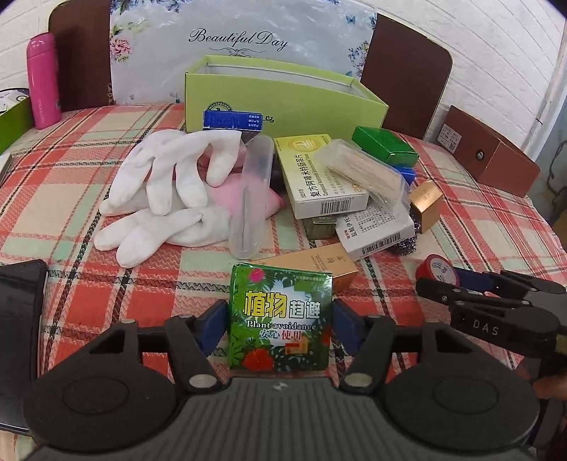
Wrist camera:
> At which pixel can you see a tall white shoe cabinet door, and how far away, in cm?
I can't see the tall white shoe cabinet door here.
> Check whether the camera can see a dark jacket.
no
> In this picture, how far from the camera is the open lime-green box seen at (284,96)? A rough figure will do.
Looks like 30 centimetres.
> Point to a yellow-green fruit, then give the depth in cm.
I'd need a view that shows the yellow-green fruit, and this one doesn't.
